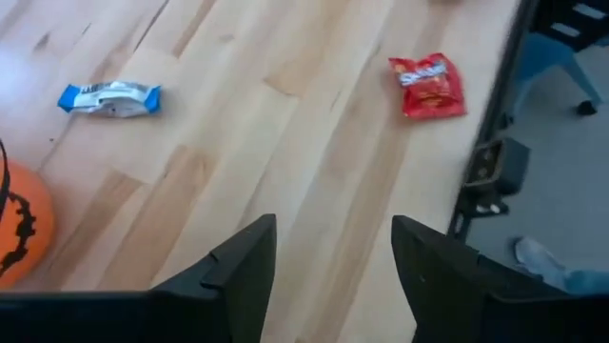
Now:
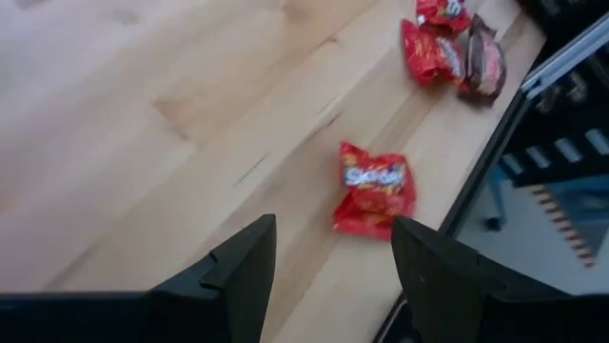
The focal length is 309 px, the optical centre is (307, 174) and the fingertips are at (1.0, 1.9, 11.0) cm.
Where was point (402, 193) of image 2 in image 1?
[449, 78]
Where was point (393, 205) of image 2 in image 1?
[444, 88]
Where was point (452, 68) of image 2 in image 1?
out of view
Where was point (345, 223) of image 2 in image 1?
[412, 111]
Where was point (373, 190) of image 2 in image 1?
[424, 82]
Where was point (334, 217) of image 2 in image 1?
[403, 111]
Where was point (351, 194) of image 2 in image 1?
[409, 91]
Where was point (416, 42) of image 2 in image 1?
out of view
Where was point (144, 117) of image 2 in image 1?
[259, 93]
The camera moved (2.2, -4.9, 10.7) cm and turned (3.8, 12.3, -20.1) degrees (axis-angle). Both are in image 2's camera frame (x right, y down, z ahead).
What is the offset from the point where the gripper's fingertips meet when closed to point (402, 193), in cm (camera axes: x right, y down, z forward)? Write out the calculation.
In image 1: (449, 78)
Lens distortion: small
Without the rotation = (449, 78) rotated by (-3.8, -12.3, 20.1) degrees = (393, 145)
Parallax in y = 145 - 193 = -48 px
Pixels from centre = 145 - 174 = -29 px
Depth = (focal length × move down - pixels from centre × move ahead) / parallax = (309 × (-4.9) - (-29) × 10.7) / (-48) = (-1514.1 - (-310.3)) / (-48) = -1203.8 / (-48) = 25.1 cm
Right of the camera = (x - centre x) × depth / focal length = (402 - 307) × 25.1 / 309 = 7.7 cm
Down from the camera = (y - centre y) × depth / focal length = (193 - 174) × 25.1 / 309 = 1.5 cm
From the fingertips = (right, down, depth) - fingertips = (7.7, 1.5, 25.1) - (1.0, 1.9, 11.0) = (6.7, -0.4, 14.1) cm
Between the fingers? no
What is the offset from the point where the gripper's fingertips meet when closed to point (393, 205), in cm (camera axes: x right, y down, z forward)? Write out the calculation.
In image 1: (444, 88)
Lens distortion: small
Without the rotation = (444, 88) rotated by (-3.8, -12.3, 20.1) degrees = (386, 152)
Parallax in y = 152 - 205 = -53 px
Pixels from centre = 152 - 174 = -22 px
Depth = (focal length × move down - pixels from centre × move ahead) / parallax = (309 × (-4.9) - (-22) × 10.7) / (-53) = (-1514.1 - (-235.4)) / (-53) = -1278.7 / (-53) = 24.1 cm
Right of the camera = (x - centre x) × depth / focal length = (393 - 307) × 24.1 / 309 = 6.7 cm
Down from the camera = (y - centre y) × depth / focal length = (205 - 174) × 24.1 / 309 = 2.4 cm
From the fingertips = (right, down, depth) - fingertips = (6.7, 2.4, 24.1) - (1.0, 1.9, 11.0) = (5.7, 0.5, 13.1) cm
Between the fingers? no
